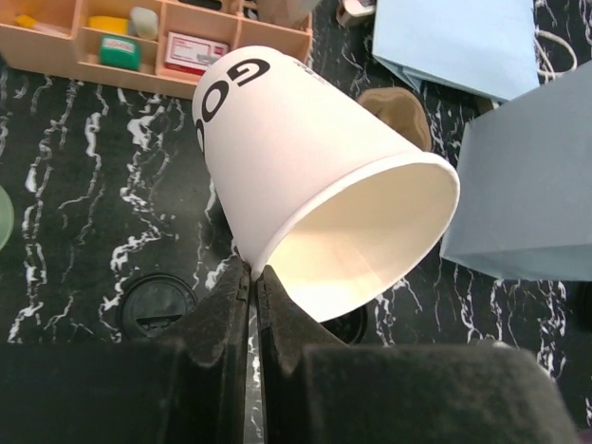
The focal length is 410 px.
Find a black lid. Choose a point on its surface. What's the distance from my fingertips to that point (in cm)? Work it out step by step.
Where the fingertips would meet: pixel (252, 269), depth ~ 14.9 cm
Black lid: pixel (158, 299), depth ~ 45.5 cm
Ahead = object depth - fingertip depth = 45.5 - 14.9 = 30.6 cm
Right of the fingertips ~ -10.9 cm
Down from the fingertips ~ 7.0 cm
Straight-line distance = sqrt(ahead**2 + right**2 + down**2) = sqrt(30.6**2 + (-10.9)**2 + 7.0**2) = 33.2 cm
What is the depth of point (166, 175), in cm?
48.4
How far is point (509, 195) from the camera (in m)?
0.483
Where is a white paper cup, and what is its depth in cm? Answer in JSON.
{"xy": [290, 177], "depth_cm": 12.6}
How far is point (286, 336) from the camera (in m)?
0.079
